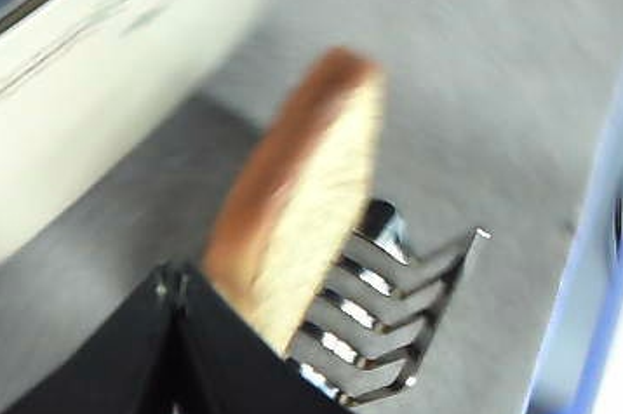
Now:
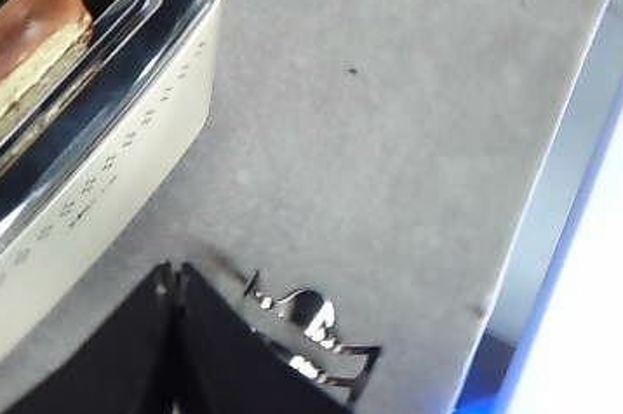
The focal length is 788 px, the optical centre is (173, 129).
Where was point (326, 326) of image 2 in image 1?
[397, 238]
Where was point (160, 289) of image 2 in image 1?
on the gripper
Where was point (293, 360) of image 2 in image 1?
[359, 274]
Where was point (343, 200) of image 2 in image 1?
[410, 112]
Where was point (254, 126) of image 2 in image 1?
[310, 36]
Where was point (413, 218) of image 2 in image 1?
[489, 133]
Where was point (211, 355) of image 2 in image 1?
on the gripper
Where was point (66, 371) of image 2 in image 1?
on the gripper
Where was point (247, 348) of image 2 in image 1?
on the gripper
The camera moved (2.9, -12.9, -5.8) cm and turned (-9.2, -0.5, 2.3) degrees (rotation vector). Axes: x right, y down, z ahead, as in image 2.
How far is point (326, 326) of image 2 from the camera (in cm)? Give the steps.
Match in image 1: (397, 238)
Lens distortion: small
Corrected for the turn = (397, 238) rotated by (9.2, 0.5, -2.3) degrees = (404, 102)
Disparity in y = 102 - 326 = -224 px
Pixels from centre = 102 - 129 = -27 px
Depth = (focal length * move down - pixels from centre * move ahead) / disparity = (788 * (-12.9) - (-27) * (-5.8)) / (-224) = (-10165.2 - 156.6) / (-224) = -10321.8 / (-224) = 46.1 cm
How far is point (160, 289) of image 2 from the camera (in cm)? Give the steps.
Match in image 1: it moves with the camera, so can't triangulate
Estimated depth: about 11.7 cm
